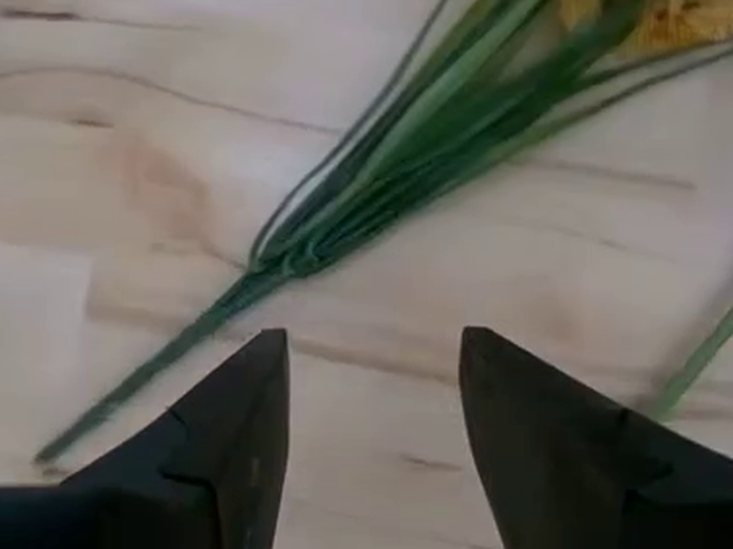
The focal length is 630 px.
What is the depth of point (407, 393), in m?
0.193
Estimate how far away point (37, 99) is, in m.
0.222
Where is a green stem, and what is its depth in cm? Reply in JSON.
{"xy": [258, 285], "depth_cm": 20.2}
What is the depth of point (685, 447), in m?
0.065
